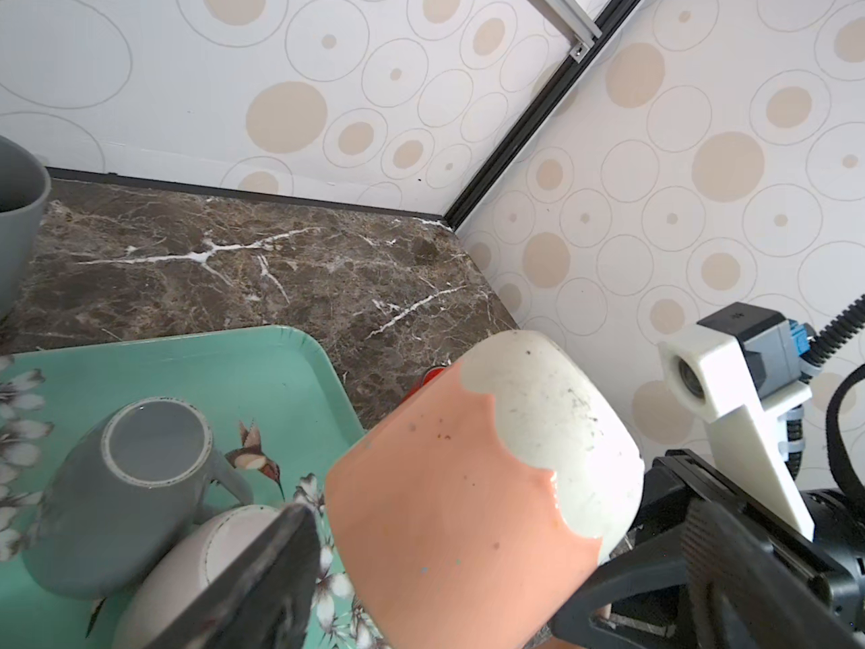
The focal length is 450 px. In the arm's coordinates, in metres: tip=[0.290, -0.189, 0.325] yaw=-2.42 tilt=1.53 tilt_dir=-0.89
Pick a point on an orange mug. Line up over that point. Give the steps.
Orange mug: pixel (486, 494)
Where the gripper would land: below the image
Gap right in the image ≈ 0.019 m
Gap up in the image ≈ 0.032 m
Image right, in the arm's axes = (cos(yaw), sin(yaw)) = (cos(-2.42), sin(-2.42)) = (-0.751, -0.661)
Image up, in the arm's axes = (-sin(yaw), cos(yaw)) = (0.661, -0.751)
Move = gap right × image right + gap up × image up = 0.019 × (-0.751, -0.661) + 0.032 × (0.661, -0.751) = (0.007, -0.037) m
New position = tip + move = (0.290, -0.189) + (0.007, -0.037) = (0.297, -0.226) m
Distance to move = √(0.007² + (-0.037)²) = 0.038 m
Lined up already (within 0.02 m)? 0.038 ≥ 0.02, so no
